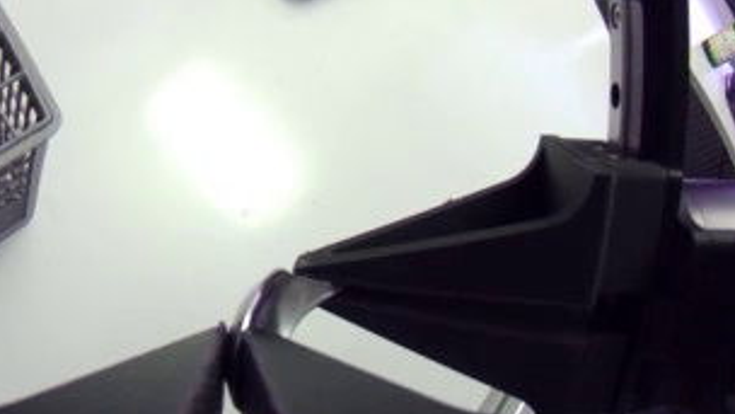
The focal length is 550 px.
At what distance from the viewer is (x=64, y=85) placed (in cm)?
27.0

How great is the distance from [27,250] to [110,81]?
112mm

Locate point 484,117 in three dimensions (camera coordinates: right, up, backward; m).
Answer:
(0.107, 0.078, -0.480)

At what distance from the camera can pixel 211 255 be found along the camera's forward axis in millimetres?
297

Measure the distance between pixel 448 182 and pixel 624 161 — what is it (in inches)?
11.85

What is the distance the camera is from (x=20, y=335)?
22.3cm

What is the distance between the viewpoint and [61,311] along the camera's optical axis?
0.785 feet

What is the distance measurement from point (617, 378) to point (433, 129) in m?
0.318

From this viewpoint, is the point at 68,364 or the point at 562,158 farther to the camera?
the point at 68,364

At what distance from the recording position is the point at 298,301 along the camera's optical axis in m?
0.128

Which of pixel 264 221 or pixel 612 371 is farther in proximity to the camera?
pixel 264 221

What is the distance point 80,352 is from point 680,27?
0.913 feet

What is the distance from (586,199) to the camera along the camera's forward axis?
0.116 meters

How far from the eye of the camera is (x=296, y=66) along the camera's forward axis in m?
0.371

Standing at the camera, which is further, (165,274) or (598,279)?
(165,274)

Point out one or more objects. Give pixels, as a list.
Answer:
- spoon (259, 308)

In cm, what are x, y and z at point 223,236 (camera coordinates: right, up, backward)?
(-8.1, -1.7, -30.4)

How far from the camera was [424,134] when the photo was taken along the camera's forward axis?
425mm
